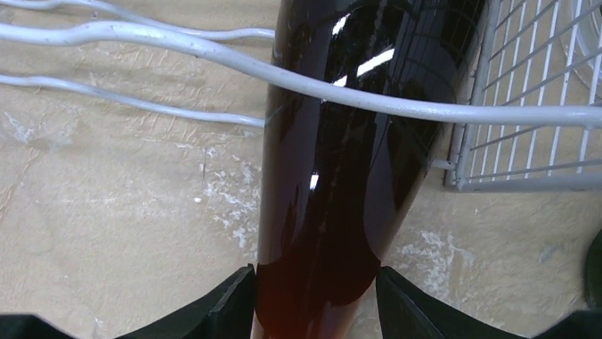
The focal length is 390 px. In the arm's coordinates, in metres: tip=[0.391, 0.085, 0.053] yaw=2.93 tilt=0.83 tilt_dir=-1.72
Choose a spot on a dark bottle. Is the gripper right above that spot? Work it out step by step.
Dark bottle: at (379, 30)
Where the gripper would land: (316, 275)
Offset right in the image ≈ 0.022 m
Offset up in the image ≈ 0.076 m
Image right, in the arm's axes = (cos(yaw), sin(yaw)) = (cos(2.93), sin(2.93)) = (-0.978, 0.210)
Image up, in the arm's axes = (-sin(yaw), cos(yaw)) = (-0.210, -0.978)
Move = offset right * image right + offset up * image up = 0.022 * (-0.978, 0.210) + 0.076 * (-0.210, -0.978) = (-0.037, -0.070) m
New position = tip + move = (0.391, 0.085) + (-0.037, -0.070) = (0.354, 0.015) m
Distance to move = sqrt((-0.037)^2 + (-0.070)^2) = 0.079 m
Lined up (within 0.02 m)? 0.079 >= 0.02, so no
